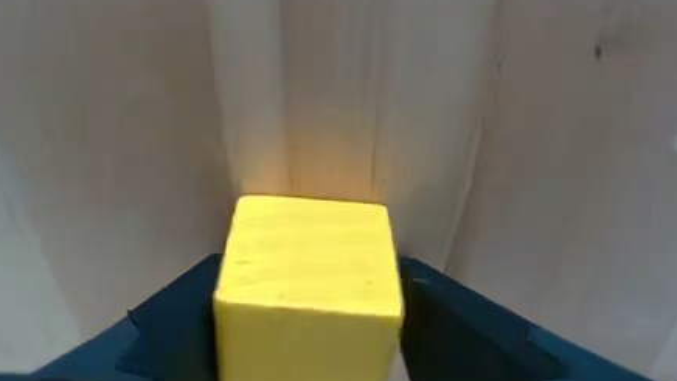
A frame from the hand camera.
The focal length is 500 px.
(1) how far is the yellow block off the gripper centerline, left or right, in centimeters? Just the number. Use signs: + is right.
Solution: -0.4
